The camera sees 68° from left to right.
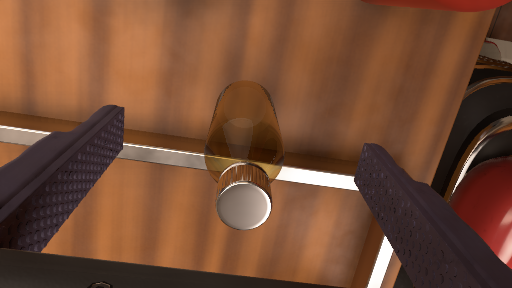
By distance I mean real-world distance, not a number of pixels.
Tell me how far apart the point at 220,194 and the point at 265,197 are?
0.066ft

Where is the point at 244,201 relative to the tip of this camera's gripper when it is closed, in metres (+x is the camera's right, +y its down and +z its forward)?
(0.001, 0.025, -0.038)

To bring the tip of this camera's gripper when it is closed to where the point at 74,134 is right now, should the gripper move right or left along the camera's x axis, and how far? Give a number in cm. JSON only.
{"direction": "left", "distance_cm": 6.7}

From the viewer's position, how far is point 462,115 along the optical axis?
2.148ft

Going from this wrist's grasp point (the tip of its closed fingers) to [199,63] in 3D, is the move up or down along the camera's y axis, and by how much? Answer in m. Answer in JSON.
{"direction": "up", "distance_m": 0.065}

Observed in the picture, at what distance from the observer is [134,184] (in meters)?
0.344

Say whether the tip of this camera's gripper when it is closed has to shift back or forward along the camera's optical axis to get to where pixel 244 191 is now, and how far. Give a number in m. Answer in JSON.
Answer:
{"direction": "back", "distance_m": 0.040}

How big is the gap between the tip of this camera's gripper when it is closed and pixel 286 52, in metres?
0.125

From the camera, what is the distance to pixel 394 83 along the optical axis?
0.316m

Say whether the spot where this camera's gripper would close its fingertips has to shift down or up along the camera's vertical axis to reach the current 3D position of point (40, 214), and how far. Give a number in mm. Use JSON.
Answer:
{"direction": "down", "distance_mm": 21}

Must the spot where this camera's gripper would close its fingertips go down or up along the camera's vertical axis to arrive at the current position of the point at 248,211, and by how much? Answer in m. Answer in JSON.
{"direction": "down", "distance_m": 0.030}

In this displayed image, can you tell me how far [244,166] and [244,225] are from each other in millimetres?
27

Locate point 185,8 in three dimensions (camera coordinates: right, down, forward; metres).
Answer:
(-0.054, -0.103, 0.290)

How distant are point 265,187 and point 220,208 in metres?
0.022

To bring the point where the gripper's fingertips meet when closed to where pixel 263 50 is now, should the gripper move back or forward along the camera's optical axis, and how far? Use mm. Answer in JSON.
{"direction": "forward", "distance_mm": 95}

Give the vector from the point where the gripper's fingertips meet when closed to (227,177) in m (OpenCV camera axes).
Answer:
(-0.007, 0.015, -0.032)

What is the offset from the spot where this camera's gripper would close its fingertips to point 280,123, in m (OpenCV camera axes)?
(0.027, -0.018, 0.118)

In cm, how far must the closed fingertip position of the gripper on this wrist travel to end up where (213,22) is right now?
13.1

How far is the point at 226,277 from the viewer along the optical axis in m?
0.076

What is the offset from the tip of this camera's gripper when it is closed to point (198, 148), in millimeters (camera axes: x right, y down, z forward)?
(-40, 3, 102)
